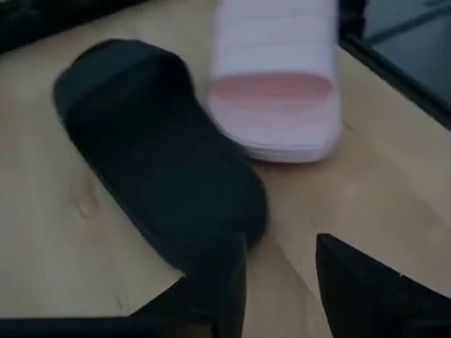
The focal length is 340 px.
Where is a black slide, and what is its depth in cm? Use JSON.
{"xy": [177, 175], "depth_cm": 22.7}
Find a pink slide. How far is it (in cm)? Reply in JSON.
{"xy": [273, 91], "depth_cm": 24.3}
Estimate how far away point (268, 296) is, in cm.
19.8
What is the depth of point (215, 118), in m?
0.252
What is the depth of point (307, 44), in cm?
23.6
